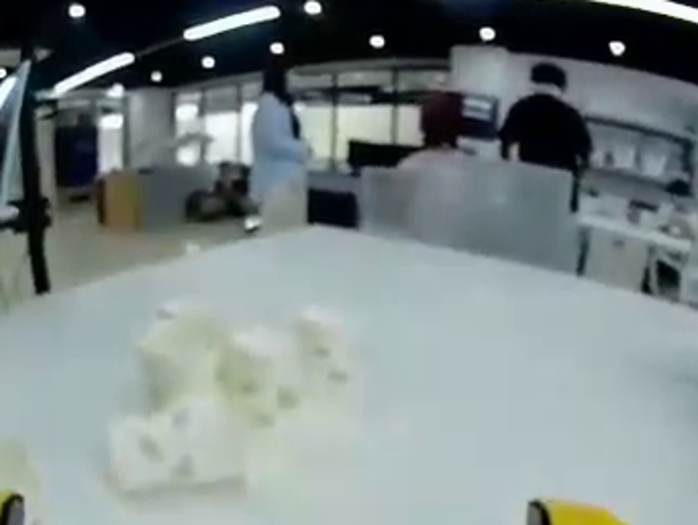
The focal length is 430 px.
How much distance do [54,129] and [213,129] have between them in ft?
7.505

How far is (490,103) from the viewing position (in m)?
2.925

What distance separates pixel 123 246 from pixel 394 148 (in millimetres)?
3460

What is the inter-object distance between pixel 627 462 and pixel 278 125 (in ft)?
8.420

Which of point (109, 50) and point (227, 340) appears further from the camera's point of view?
point (109, 50)

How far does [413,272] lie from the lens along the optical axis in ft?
2.847

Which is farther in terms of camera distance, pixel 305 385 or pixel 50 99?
pixel 50 99

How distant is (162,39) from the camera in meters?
4.674

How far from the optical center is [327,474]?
0.287 m

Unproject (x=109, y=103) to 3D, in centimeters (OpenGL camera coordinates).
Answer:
(-319.6, 233.4, -506.8)

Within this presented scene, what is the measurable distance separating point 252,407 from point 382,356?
0.224m

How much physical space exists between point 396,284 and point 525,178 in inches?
21.13

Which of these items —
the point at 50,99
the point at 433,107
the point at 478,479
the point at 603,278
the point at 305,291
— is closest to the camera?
the point at 478,479

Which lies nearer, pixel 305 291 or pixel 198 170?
pixel 305 291

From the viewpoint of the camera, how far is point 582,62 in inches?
158.95

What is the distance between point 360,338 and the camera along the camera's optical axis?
533 millimetres

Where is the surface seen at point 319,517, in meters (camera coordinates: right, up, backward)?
(-0.014, -0.164, -0.244)

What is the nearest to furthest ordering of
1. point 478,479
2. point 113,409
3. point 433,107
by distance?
point 478,479
point 113,409
point 433,107

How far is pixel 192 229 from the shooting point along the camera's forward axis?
202.66 inches

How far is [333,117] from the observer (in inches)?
235.31

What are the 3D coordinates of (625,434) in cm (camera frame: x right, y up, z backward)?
(29.0, -15.8, -34.9)

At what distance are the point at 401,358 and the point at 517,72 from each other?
4.998m

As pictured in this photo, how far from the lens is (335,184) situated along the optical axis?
4.864 m
